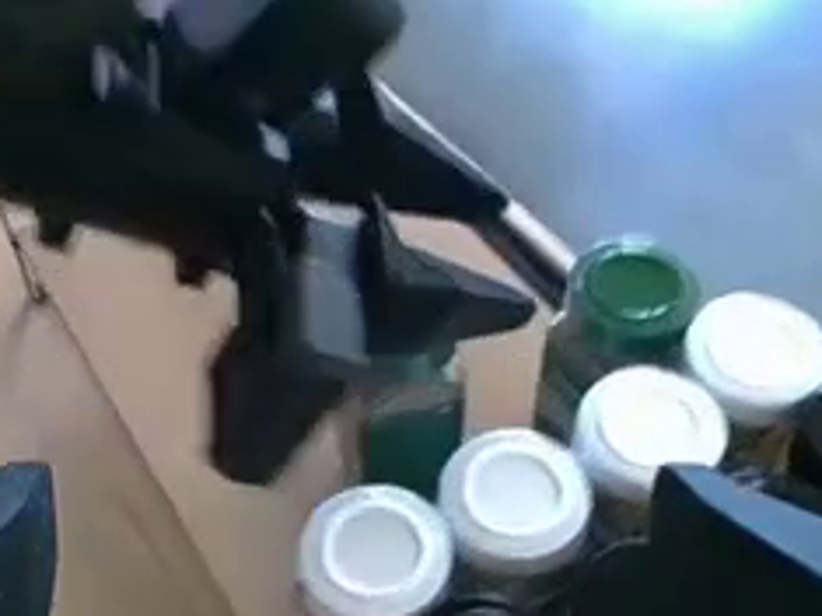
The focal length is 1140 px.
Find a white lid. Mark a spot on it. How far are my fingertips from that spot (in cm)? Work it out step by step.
Where the fingertips would meet: pixel (362, 510), depth ≈ 10.9 cm
White lid: pixel (376, 537), depth ≈ 34.0 cm
Forward = object depth - fingertip depth = 34.0 - 10.9 = 23.1 cm
Right of the fingertips ≈ 2.6 cm
Down from the fingertips ≈ 4.7 cm
Distance = √(forward² + right² + down²) = √(23.1² + 2.6² + 4.7²) = 23.7 cm
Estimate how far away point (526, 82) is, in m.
1.94
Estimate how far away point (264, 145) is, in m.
0.30
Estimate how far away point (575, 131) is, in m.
1.84
